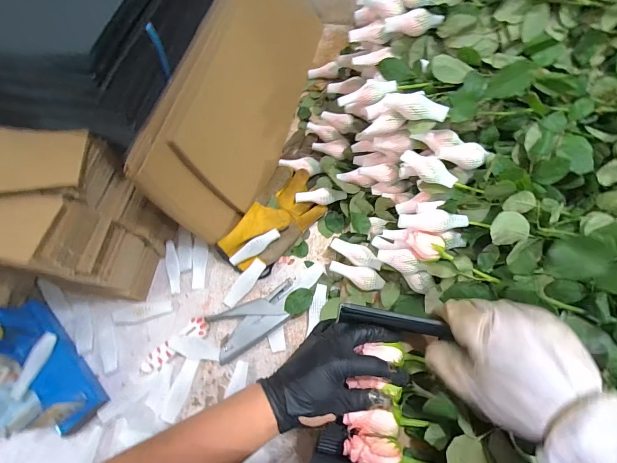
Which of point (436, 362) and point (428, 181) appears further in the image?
point (428, 181)

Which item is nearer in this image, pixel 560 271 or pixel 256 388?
pixel 256 388

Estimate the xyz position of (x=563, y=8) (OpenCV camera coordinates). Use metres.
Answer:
(0.343, -0.300, 0.445)

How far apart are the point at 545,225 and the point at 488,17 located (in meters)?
0.299

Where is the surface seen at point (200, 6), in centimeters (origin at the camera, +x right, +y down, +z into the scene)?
(-16.8, -35.0, 51.5)

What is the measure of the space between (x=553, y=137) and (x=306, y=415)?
45.7 centimetres

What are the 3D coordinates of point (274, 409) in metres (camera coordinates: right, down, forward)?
(-0.031, 0.162, 0.302)

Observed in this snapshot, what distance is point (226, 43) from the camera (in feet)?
1.756

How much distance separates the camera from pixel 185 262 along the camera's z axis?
1.894 ft

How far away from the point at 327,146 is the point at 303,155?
5.0 cm

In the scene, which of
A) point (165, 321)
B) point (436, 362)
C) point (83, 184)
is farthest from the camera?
point (165, 321)

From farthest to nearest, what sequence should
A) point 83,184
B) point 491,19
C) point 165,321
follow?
point 165,321 → point 491,19 → point 83,184

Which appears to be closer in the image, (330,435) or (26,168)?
(330,435)

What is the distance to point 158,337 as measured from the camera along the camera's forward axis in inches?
21.03

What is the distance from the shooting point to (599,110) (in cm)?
44.2

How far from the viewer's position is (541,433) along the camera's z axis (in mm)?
239

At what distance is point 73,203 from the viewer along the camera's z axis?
1.380 ft

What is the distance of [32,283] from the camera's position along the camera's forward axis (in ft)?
1.918

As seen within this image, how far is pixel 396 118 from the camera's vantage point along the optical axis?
0.460 metres

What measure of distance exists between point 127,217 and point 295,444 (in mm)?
410

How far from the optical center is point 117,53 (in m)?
0.348

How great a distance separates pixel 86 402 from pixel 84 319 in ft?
0.518

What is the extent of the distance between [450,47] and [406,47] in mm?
66
